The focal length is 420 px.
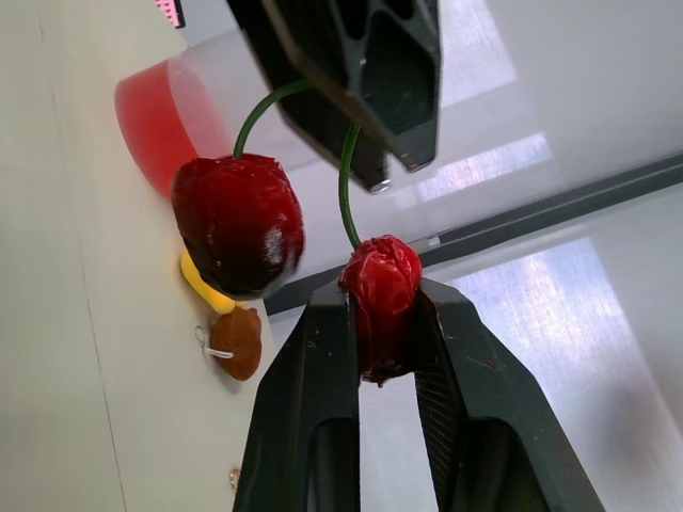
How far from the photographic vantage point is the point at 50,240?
0.287 metres

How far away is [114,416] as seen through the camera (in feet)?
0.937

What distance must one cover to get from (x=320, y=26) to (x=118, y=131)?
41.8 centimetres

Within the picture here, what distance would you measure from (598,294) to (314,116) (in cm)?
81.6

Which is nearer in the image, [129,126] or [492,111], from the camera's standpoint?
[129,126]

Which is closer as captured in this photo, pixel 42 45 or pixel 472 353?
pixel 472 353

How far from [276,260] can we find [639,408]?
2.855 ft

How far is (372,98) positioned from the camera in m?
0.075

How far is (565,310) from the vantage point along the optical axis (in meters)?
0.758

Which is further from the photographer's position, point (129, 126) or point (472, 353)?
point (129, 126)

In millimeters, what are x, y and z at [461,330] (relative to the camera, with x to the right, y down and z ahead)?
(21, 13, 72)

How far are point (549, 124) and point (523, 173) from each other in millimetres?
105

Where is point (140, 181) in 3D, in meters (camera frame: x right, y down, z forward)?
(-0.206, -0.077, 0.428)

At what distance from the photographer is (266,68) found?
0.306 ft

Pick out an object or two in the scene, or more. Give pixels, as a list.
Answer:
- green stem (344, 181)

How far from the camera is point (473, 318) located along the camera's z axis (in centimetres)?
7.5

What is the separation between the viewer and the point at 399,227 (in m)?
0.812

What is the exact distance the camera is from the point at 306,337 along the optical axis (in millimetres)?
73
